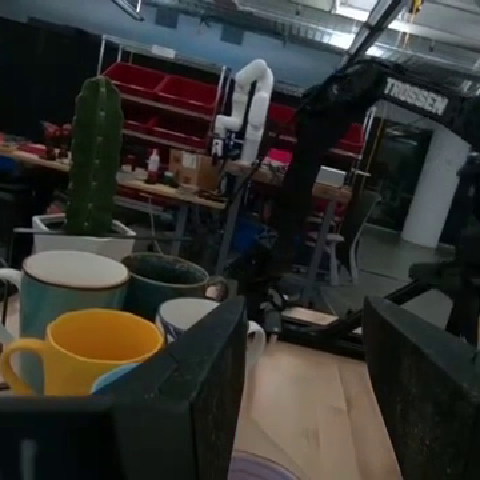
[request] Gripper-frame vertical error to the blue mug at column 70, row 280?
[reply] 0.106 metres down
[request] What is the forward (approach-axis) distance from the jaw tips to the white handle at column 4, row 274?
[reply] ~0.281 metres
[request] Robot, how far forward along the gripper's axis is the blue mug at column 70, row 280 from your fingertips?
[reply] ~0.251 metres
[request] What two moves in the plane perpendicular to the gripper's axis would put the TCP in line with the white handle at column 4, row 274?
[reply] 0.269 metres left; 0.112 metres down
